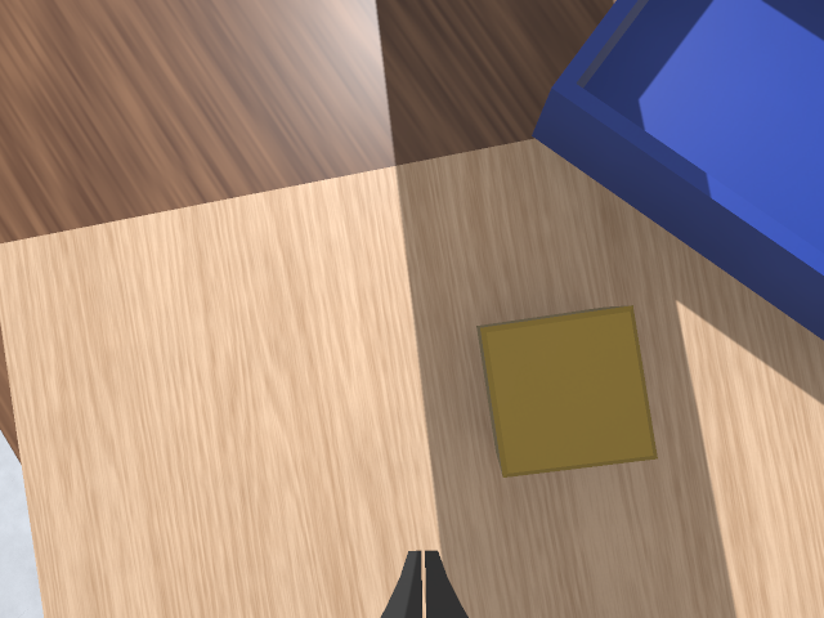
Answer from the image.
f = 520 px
What's the left-right, up-down, front-back correction to get the jaws on pixel <688, 129>? -> 8.2 cm to the right, 10.7 cm up, 5.6 cm forward
how far away is the block from the camera in this shot -> Approx. 13.5 cm
Next target pixel <397, 371>: what gripper-frame move gets the fingertips there? -> 0.8 cm to the left, 3.1 cm up, 5.8 cm forward
In the gripper frame, what is the left/right and up/down move toward the block? -> 3.8 cm to the right, 3.3 cm up
